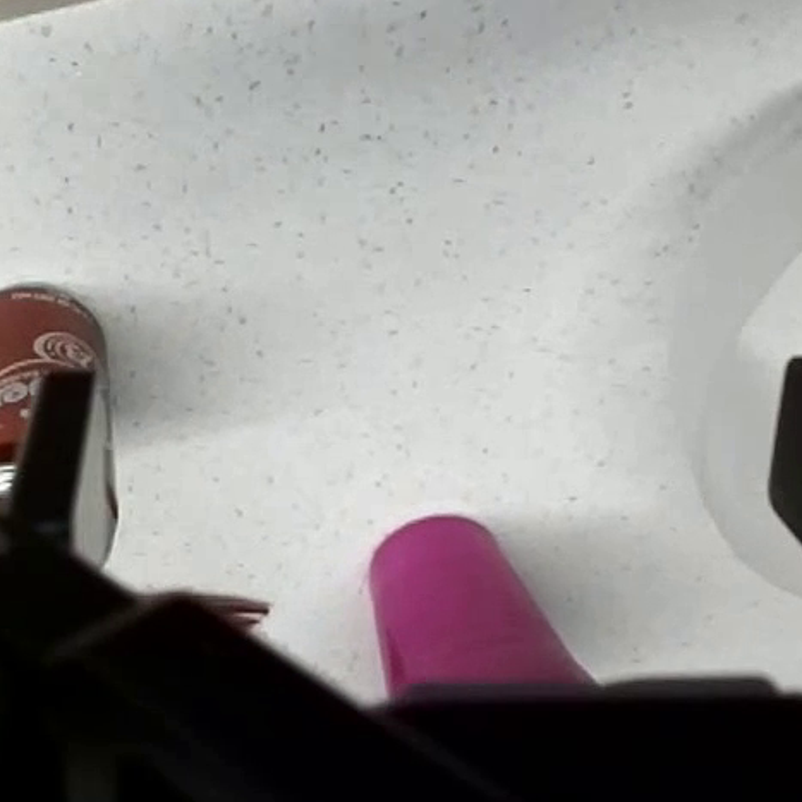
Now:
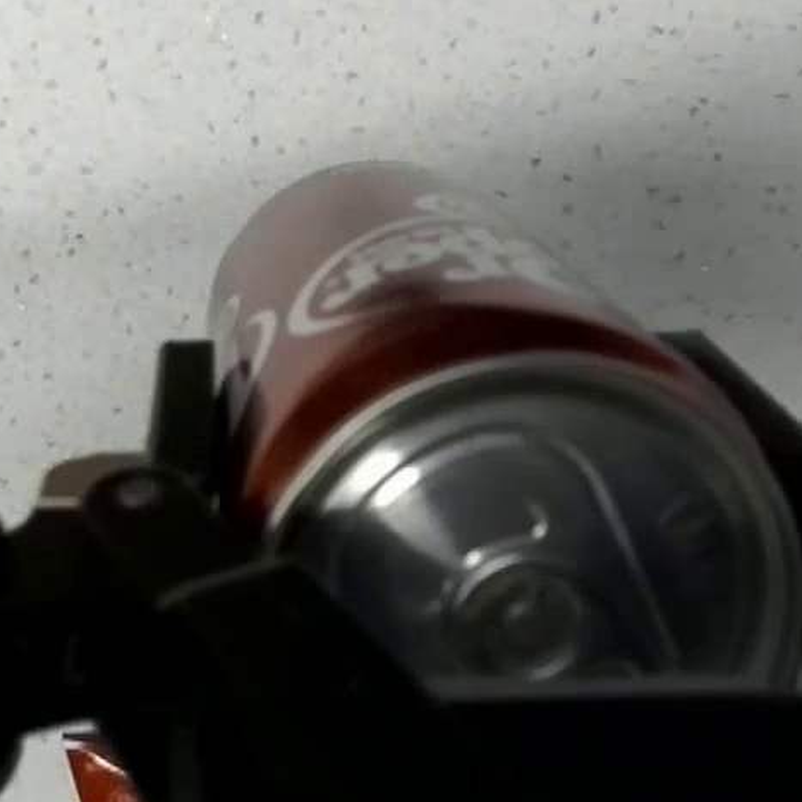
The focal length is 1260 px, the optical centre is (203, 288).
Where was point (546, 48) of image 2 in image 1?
[286, 148]
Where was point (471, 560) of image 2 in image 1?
hidden
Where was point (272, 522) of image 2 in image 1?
moved
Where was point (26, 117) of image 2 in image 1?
out of view
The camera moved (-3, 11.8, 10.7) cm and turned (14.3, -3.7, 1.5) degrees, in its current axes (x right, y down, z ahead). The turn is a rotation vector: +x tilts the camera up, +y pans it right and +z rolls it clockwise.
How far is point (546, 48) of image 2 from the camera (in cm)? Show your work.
Same point in image 1: (286, 148)
Lens distortion: small
With the camera's turn undone = (286, 148) rotated by (-14.3, 3.7, -1.5) degrees = (369, 461)
Disparity in y = 461 - 48 = 413 px
Pixels from centre = 461 - 288 = 173 px
Depth = (focal length × move down - pixels from centre × move ahead) / disparity = (1260 × 11.8 - 173 × 10.7) / 413 = (14868 - 1851.1) / 413 = 13016.9 / 413 = 31.5 cm
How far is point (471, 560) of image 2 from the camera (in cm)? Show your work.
Same point in image 1: hidden, so can't triangulate
Estimated depth ≈ 13.1 cm
